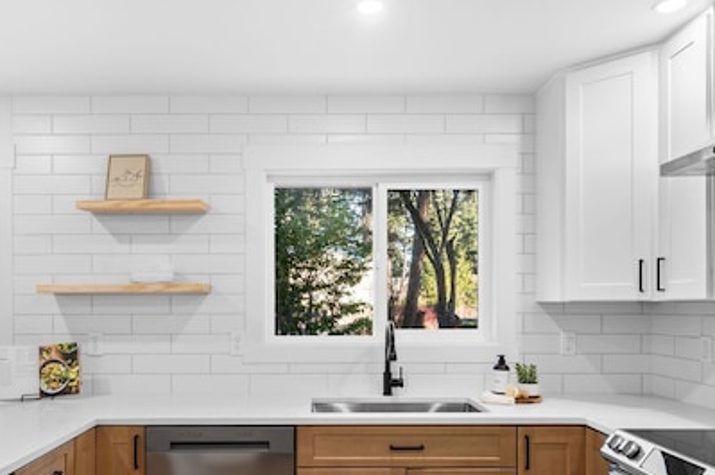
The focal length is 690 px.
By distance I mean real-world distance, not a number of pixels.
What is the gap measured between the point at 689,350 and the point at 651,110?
3.46 feet

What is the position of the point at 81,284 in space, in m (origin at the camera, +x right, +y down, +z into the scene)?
(-1.33, 0.22, 3.26)

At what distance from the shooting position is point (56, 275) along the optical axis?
10.8 ft

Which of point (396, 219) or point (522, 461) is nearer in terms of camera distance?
point (522, 461)

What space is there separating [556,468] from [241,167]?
197 cm

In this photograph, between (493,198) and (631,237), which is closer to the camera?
(631,237)

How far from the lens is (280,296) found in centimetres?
349

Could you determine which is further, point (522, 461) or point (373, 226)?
point (373, 226)

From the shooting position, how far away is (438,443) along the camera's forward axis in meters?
2.74

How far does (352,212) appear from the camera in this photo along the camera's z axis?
356 cm

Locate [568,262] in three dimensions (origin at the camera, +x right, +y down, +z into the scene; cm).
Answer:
(91, 11, 305)

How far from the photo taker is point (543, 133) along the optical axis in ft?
11.0

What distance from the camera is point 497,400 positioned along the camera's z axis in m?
3.05

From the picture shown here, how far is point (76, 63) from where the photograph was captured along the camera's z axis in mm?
2964

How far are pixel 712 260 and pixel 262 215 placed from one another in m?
1.93

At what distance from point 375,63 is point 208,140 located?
0.92 meters

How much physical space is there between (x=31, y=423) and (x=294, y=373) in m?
1.26

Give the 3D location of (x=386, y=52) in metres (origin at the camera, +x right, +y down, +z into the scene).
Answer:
(0.11, -0.75, 2.93)

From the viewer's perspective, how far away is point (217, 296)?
3339 millimetres

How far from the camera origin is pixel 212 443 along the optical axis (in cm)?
268

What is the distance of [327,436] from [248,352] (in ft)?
2.51
